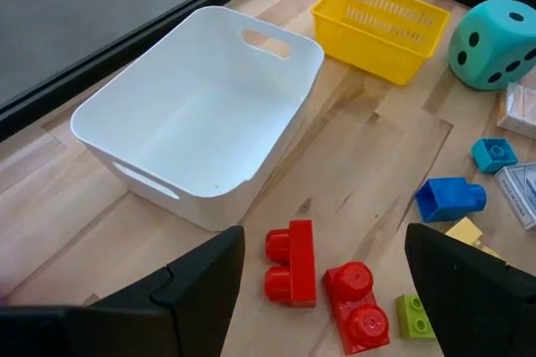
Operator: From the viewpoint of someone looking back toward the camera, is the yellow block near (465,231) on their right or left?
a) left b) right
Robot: a)
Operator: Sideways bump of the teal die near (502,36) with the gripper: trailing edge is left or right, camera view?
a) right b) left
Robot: b)
